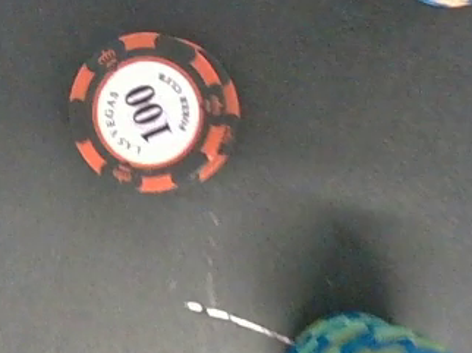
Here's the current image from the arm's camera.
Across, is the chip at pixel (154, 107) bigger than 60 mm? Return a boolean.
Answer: False
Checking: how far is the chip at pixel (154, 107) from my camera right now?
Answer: Approx. 145 mm.
